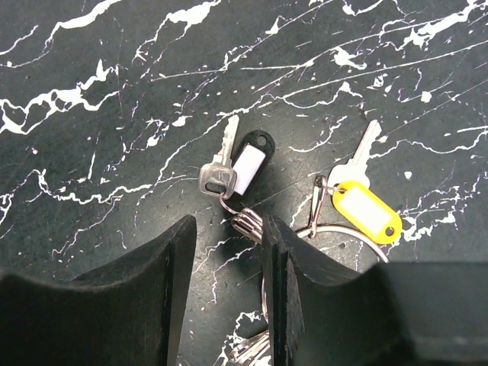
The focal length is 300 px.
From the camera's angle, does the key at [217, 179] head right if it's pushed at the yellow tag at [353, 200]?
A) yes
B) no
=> A
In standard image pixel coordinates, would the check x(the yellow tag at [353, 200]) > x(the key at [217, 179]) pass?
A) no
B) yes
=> B
